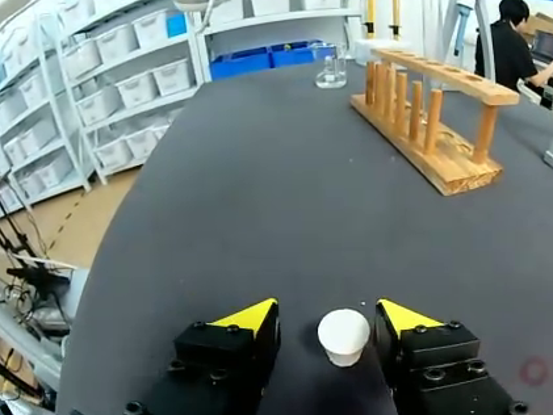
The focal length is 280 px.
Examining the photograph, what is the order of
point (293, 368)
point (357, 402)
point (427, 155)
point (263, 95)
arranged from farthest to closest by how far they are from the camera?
1. point (263, 95)
2. point (427, 155)
3. point (293, 368)
4. point (357, 402)

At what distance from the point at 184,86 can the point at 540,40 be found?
8.985ft

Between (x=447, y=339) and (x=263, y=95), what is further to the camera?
(x=263, y=95)

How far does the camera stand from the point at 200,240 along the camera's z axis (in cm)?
20.6

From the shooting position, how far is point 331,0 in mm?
1466

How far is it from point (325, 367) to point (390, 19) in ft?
8.887

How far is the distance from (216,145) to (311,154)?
0.439ft

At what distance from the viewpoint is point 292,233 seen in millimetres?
194

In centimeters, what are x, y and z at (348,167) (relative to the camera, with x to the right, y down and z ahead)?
(6.6, -3.7, 24.7)

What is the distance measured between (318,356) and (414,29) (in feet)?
9.304

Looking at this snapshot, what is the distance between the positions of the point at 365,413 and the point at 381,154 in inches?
8.99

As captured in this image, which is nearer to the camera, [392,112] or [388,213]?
[388,213]

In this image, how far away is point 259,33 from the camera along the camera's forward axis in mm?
2043

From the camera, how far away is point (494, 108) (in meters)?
0.158

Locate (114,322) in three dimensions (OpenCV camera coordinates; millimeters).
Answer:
(-116, 78, 158)

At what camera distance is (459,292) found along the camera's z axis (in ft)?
0.414

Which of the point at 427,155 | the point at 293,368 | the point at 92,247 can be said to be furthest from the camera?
the point at 92,247

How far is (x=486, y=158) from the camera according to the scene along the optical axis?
0.190 metres

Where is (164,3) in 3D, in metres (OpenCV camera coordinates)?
(-1.011, -1.623, 1.680)

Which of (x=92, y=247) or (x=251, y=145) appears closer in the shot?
(x=251, y=145)

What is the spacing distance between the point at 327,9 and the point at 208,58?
88.5cm

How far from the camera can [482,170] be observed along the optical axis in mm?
185

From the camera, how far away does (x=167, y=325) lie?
0.151 metres
